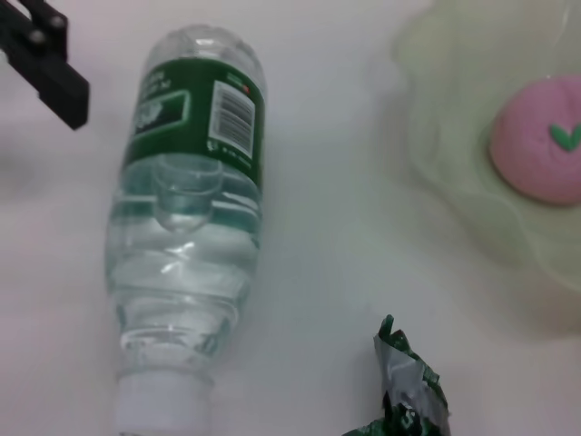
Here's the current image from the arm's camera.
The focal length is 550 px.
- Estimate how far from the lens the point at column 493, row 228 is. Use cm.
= 26.6
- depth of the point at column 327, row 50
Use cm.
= 34.4
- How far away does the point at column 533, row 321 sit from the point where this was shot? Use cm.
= 25.9
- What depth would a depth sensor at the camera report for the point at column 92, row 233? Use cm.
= 24.9
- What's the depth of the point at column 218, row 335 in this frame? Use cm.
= 19.5
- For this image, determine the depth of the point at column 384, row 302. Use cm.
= 25.3
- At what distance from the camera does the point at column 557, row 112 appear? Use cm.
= 27.6
